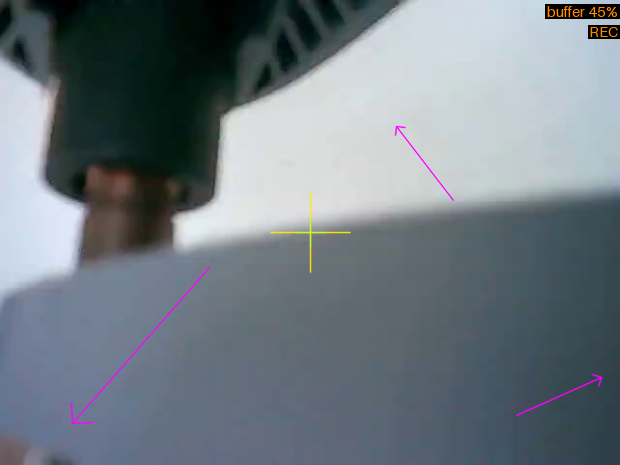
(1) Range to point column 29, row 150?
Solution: About 0.347 metres.
